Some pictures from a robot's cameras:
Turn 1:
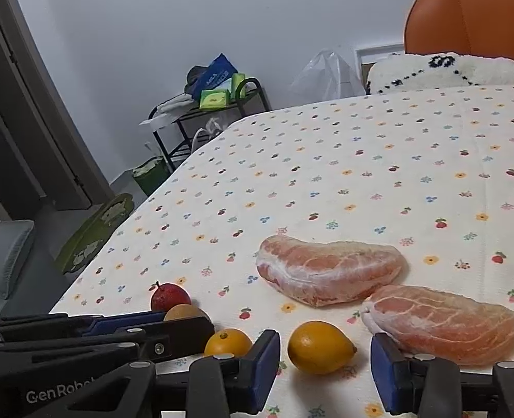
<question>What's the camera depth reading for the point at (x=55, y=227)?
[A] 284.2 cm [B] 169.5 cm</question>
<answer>[A] 284.2 cm</answer>
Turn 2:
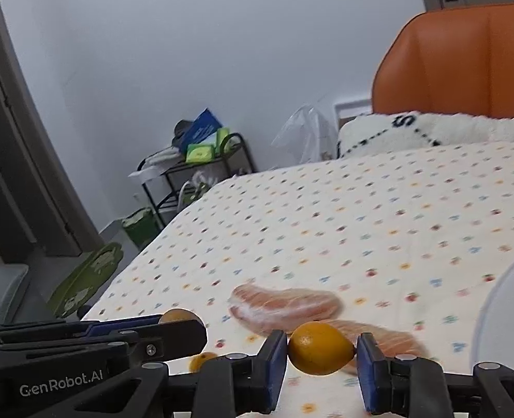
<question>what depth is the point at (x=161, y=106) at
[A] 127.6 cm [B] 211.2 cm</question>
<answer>[B] 211.2 cm</answer>
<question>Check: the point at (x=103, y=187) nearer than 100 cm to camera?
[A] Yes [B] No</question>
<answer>[B] No</answer>
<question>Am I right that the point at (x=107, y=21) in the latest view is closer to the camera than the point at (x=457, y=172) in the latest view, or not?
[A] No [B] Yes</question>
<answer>[A] No</answer>
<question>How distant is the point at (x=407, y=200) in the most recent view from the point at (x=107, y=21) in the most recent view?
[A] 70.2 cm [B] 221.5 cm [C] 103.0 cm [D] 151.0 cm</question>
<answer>[B] 221.5 cm</answer>
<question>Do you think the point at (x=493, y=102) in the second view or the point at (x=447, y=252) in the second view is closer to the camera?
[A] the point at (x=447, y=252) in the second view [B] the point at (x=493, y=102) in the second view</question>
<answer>[A] the point at (x=447, y=252) in the second view</answer>
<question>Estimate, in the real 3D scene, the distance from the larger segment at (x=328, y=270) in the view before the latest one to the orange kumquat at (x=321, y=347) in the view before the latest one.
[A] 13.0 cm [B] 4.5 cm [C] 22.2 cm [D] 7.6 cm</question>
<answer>[B] 4.5 cm</answer>
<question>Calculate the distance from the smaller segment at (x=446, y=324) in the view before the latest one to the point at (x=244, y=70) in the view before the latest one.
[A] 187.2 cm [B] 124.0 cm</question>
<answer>[A] 187.2 cm</answer>
